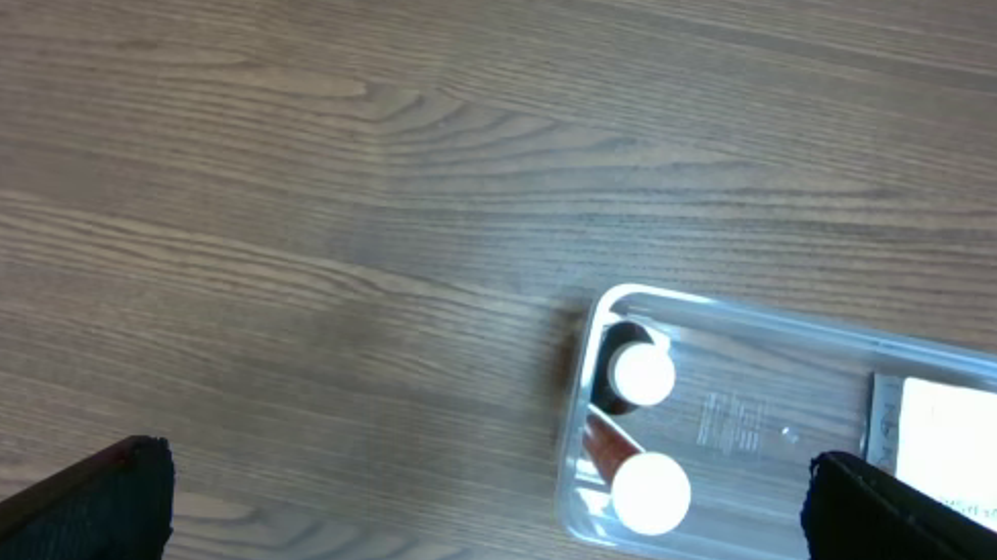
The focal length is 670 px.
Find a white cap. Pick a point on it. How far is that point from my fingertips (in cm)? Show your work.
Where the fingertips would meet: pixel (481, 475), depth ≈ 9.5 cm
White cap: pixel (650, 485), depth ≈ 28.7 cm
Forward = object depth - fingertip depth = 28.7 - 9.5 = 19.2 cm
Right of the fingertips ≈ 7.2 cm
Down from the fingertips ≈ 7.2 cm
Straight-line distance = √(forward² + right² + down²) = √(19.2² + 7.2² + 7.2²) = 21.7 cm
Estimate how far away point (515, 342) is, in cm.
43.1
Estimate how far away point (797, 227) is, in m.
0.449
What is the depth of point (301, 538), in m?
0.410
